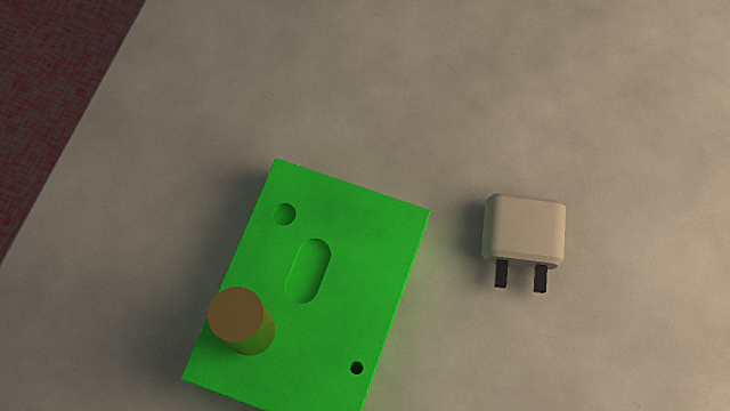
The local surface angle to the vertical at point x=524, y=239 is 90°.
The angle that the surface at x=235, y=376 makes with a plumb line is 90°.
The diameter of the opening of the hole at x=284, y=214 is 1.3 cm.
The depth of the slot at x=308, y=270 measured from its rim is 0.4 cm.
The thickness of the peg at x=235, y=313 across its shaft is 2.6 cm.
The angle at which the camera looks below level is 71°.
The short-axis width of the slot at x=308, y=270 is 1.8 cm.
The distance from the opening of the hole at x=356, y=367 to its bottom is 1.2 cm.
